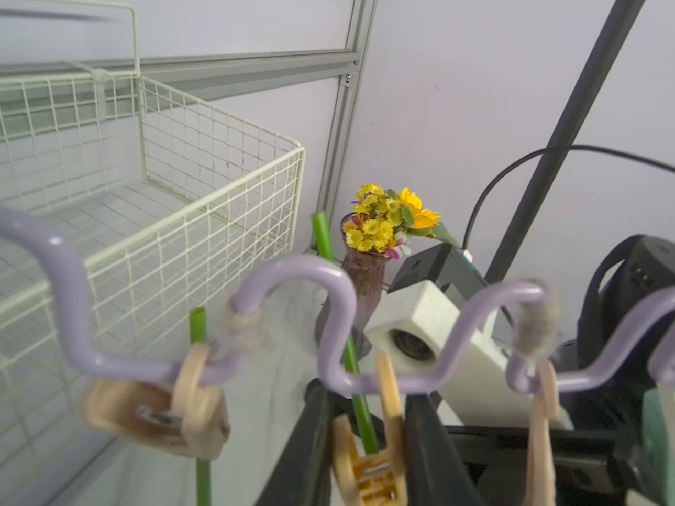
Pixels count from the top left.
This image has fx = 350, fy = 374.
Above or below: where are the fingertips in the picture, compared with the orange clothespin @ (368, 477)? above
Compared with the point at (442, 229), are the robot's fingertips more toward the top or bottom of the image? bottom
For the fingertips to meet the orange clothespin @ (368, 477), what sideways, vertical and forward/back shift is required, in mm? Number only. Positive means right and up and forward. (-1, -6, -14)
